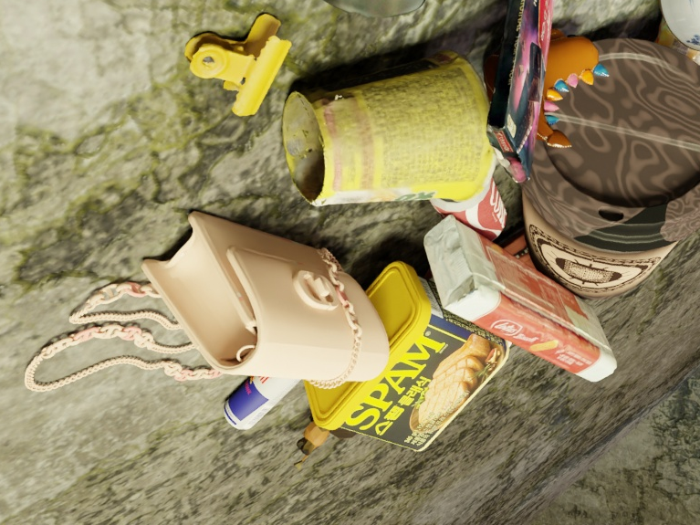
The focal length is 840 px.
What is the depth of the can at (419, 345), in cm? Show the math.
Edges: (432, 284), (301, 450)
Real size ≈ 17.2 cm
Apparent size = √((432 - 301)² + (450 - 284)²) = 211 px
Depth = focal length · real size / apparent size = 840 · 17.2 / 211 = 68.5 cm
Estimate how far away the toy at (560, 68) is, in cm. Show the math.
Edges: (553, 29), (553, 147)
Real size ≈ 8.4 cm
Apparent size = 147 - 29 = 118 px
Depth = focal length · real size / apparent size = 840 · 8.4 / 118 = 59.8 cm
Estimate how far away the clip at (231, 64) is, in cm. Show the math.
Edges: (269, 13), (206, 78)
Real size ≈ 4.8 cm
Apparent size = √((269 - 206)² + (78 - 13)²) = 91 px
Depth = focal length · real size / apparent size = 840 · 4.8 / 91 = 44.3 cm
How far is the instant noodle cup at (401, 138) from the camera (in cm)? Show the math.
Edges: (282, 129), (486, 129)
Real size ≈ 12.8 cm
Apparent size = 486 - 282 = 204 px
Depth = focal length · real size / apparent size = 840 · 12.8 / 204 = 52.7 cm
